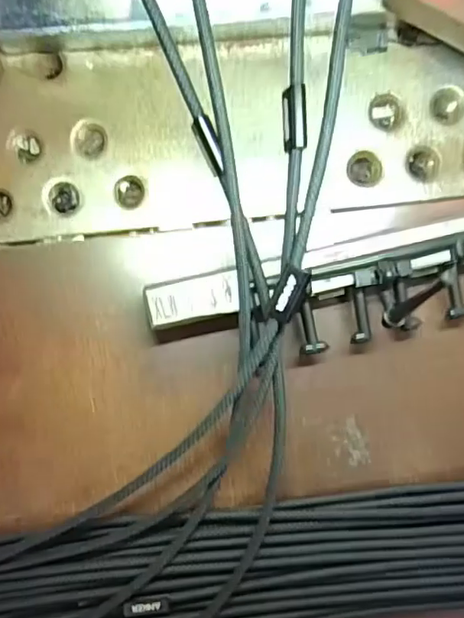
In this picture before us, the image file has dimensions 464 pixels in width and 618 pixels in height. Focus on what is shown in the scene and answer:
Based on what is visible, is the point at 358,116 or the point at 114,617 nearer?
the point at 114,617

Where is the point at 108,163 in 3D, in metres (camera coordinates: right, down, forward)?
(-0.049, -0.056, 0.220)

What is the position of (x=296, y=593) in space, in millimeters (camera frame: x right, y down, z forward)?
(28, 122, 215)

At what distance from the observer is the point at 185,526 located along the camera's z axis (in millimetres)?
203

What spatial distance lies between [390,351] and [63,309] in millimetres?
136

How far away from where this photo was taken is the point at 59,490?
21.5 centimetres

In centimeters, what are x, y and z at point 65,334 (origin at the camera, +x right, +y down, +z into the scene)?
(-6.8, 1.1, 21.6)

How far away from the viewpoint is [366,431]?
22.3 cm

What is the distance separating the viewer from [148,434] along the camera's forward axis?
0.217 meters

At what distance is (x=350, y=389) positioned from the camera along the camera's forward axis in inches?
8.78

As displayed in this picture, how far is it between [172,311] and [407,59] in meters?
0.138

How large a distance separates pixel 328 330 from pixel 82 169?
11.8cm

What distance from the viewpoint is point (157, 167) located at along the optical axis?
0.221m

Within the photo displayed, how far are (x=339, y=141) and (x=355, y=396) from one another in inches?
4.11

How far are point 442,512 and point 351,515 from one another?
0.039 m

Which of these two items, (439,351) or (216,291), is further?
(439,351)

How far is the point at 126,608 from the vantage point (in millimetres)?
204

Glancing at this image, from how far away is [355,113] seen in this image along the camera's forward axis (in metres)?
0.229

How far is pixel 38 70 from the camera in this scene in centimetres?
22.1

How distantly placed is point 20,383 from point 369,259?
14.6cm

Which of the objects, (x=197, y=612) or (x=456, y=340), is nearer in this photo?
(x=197, y=612)
